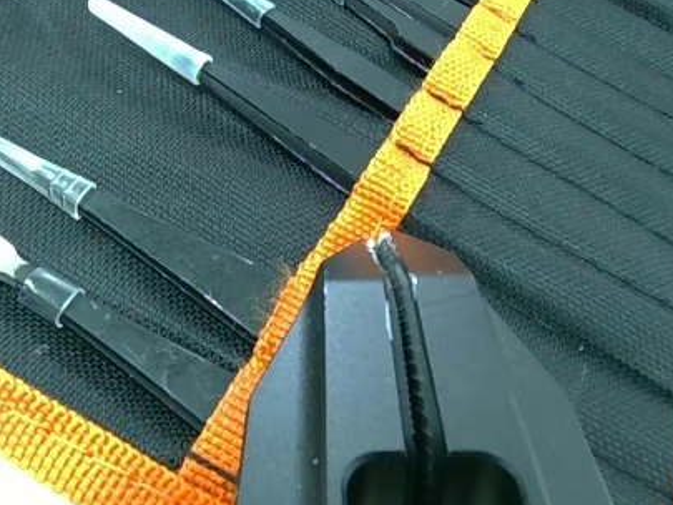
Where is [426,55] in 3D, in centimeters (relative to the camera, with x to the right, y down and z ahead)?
(1.9, -4.1, 13.5)

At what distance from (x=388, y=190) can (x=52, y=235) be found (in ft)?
0.19

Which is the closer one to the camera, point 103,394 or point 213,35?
point 103,394

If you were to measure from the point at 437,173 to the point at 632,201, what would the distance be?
0.04 m

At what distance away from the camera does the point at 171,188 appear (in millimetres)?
114

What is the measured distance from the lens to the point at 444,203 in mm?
120

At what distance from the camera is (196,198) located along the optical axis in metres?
0.12

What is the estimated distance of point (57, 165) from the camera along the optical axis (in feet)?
0.37

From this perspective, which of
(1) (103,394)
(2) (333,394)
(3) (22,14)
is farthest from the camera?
(3) (22,14)

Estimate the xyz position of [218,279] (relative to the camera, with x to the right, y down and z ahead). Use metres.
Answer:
(-0.019, 0.004, 0.108)

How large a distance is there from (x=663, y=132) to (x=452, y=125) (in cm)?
4.8

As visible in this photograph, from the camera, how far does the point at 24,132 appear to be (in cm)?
11.3

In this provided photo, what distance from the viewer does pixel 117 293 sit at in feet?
0.35

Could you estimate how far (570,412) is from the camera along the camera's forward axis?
67mm

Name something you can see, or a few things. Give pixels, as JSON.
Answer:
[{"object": "orange band", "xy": [449, 102]}]

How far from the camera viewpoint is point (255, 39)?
5.27 inches

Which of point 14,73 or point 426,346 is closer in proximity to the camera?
point 426,346

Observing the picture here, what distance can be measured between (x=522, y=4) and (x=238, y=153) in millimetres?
76
